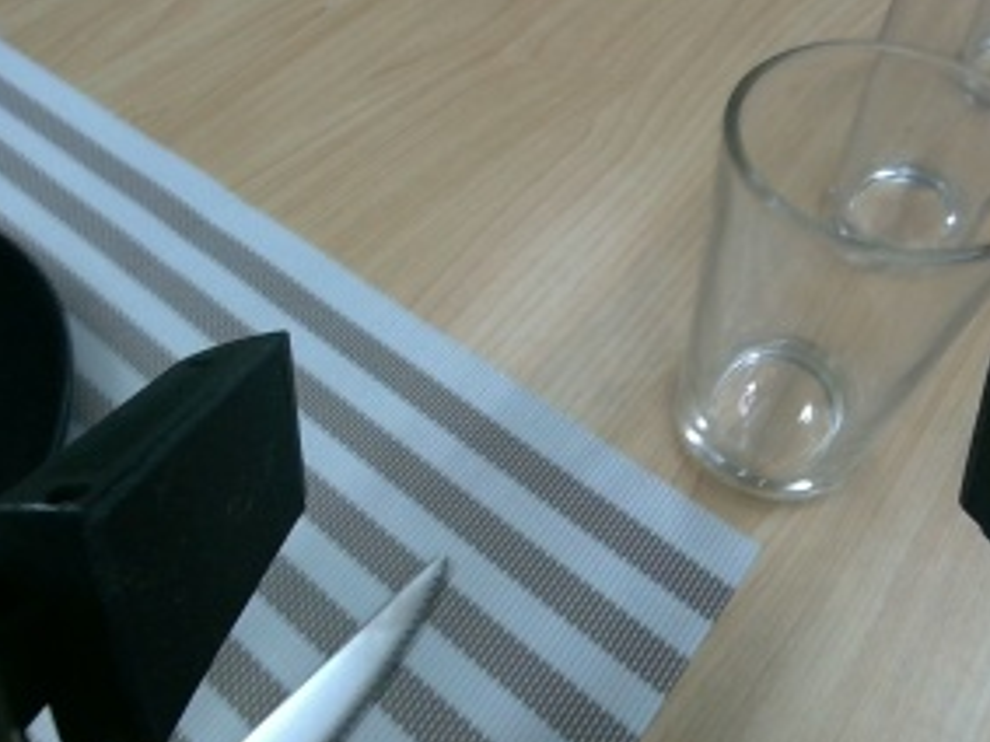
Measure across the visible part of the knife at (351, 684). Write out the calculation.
Real size ≈ 1.5 cm
Endpoints: (328, 659), (369, 702)
Size in the image = sqrt((369 - 328)^2 + (702 - 659)^2) = 59 px
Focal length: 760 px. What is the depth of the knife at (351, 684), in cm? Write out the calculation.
Distance from the camera = focal length * real size / size in the image = 760 * 1.5 / 59 = 19.3 cm
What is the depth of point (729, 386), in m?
0.187
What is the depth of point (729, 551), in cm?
21.1
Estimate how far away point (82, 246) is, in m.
0.276
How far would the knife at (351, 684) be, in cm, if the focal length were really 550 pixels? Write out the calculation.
Distance from the camera = focal length * real size / size in the image = 550 * 1.5 / 59 = 14.0 cm
